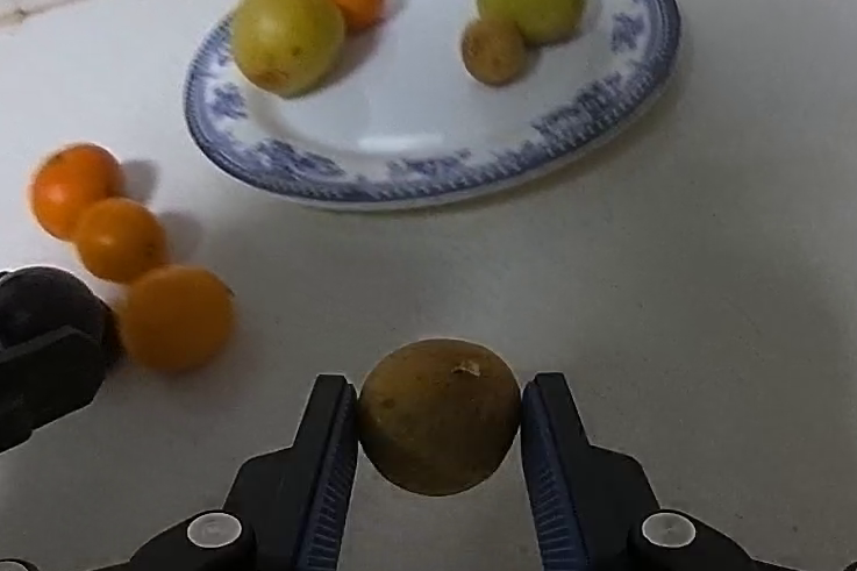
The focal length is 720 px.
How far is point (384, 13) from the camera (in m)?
0.338
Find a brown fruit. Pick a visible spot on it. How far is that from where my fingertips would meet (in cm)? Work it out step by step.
Where the fingertips would meet: pixel (446, 398), depth ≈ 12.9 cm
Brown fruit: pixel (437, 433), depth ≈ 10.5 cm
Ahead = object depth - fingertip depth = 10.5 - 12.9 = -2.4 cm
Right of the fingertips ≈ -0.2 cm
Down from the fingertips ≈ -0.1 cm
Total distance = sqrt(ahead^2 + right^2 + down^2) = sqrt((-2.4)^2 + (-0.2)^2 + (-0.1)^2) = 2.4 cm
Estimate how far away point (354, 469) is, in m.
0.109
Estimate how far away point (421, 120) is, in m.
0.275
